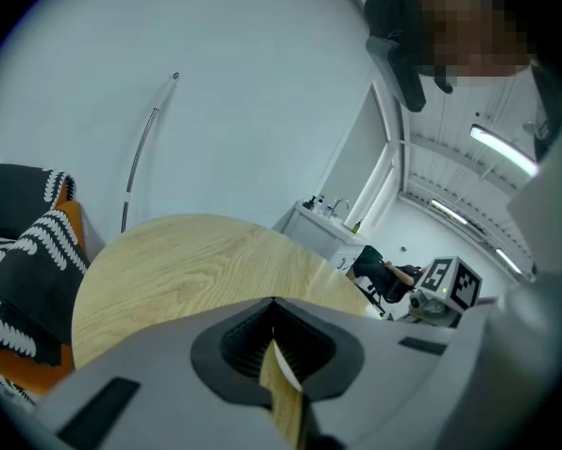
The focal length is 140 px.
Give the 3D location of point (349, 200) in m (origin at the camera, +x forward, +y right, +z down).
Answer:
(2.124, 1.067, -0.382)

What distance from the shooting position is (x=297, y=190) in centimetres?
107.8

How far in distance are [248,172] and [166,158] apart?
42.3 centimetres

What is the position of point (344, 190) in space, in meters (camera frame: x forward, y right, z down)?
(1.843, 0.862, -0.472)

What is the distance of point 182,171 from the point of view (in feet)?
1.822

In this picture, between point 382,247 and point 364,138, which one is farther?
point 382,247

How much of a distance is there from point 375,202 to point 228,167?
11.827 feet

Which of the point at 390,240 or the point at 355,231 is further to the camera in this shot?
the point at 390,240

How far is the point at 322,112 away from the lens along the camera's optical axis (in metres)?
0.840

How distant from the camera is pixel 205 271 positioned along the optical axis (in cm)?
20.2

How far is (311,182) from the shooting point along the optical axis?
113.4 centimetres

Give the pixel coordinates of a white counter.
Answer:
[327,220]

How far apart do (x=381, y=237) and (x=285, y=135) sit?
17.799 feet

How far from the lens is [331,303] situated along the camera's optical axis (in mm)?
270

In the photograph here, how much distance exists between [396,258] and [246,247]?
5958mm

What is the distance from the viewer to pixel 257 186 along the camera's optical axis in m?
0.853

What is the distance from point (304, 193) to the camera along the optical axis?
1.149 metres

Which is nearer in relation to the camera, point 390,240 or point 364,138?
point 364,138
